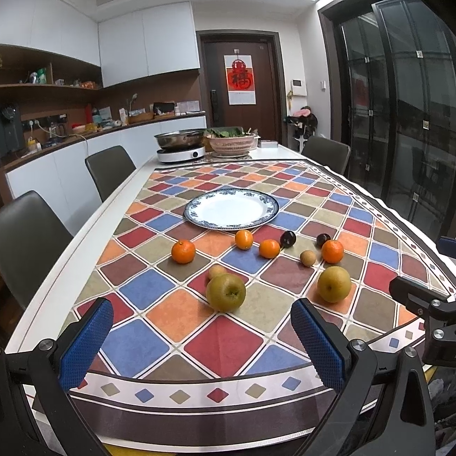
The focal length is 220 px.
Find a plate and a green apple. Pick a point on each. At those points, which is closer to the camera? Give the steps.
Plate: pixel (222, 209), depth ≈ 51.1 cm
Green apple: pixel (226, 288), depth ≈ 24.7 cm
Compare the depths: 24.7 < 51.1
Closer to the camera: green apple
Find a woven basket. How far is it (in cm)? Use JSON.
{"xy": [225, 146], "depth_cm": 94.7}
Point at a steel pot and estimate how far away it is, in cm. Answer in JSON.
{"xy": [186, 138], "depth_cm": 93.1}
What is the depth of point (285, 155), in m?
1.008
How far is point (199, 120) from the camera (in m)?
1.954
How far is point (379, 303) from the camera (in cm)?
22.4
